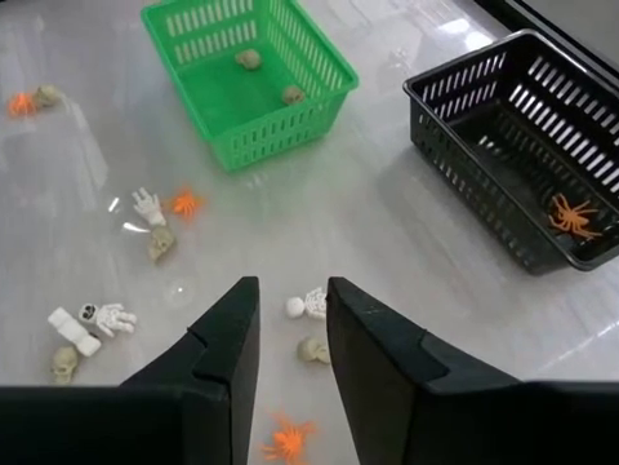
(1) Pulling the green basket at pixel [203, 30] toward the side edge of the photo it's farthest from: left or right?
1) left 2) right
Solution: 2
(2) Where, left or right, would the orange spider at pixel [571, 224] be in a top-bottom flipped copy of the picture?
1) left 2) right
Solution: 2
